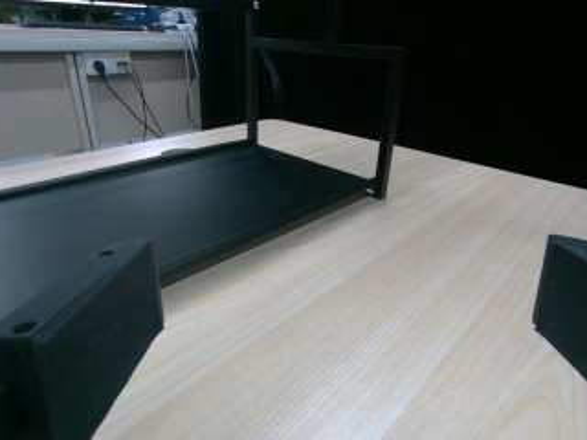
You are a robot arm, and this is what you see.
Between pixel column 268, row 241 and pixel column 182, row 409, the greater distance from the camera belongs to pixel column 268, row 241.
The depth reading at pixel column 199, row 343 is 22 centimeters.
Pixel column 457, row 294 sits 26 centimeters from the camera.
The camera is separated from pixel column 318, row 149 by 56 centimeters.
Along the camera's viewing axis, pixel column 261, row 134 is 62 centimeters out.
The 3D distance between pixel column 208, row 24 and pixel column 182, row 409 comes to 146 centimeters.
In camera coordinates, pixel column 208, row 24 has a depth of 140 centimeters.
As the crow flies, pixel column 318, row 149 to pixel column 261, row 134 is 11 centimeters.
